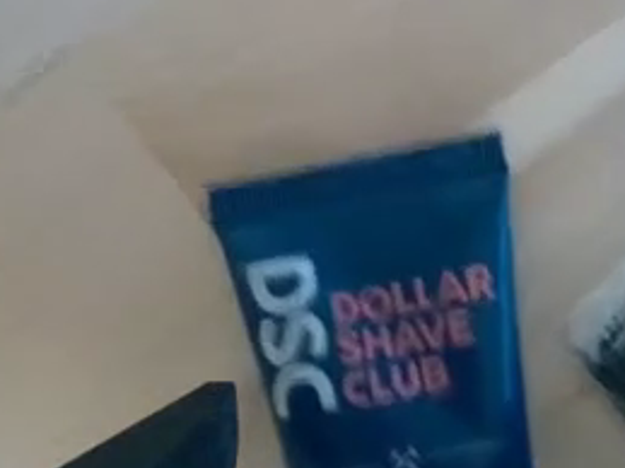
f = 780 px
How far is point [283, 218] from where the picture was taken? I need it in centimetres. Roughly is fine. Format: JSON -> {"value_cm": 11}
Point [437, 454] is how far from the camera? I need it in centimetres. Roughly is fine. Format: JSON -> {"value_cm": 11}
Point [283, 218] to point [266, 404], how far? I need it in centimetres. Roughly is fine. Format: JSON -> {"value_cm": 3}
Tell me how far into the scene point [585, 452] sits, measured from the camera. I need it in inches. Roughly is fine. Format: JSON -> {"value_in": 5}
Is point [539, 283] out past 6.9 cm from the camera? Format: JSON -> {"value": true}
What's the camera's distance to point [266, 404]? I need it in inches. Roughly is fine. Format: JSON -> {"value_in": 5}
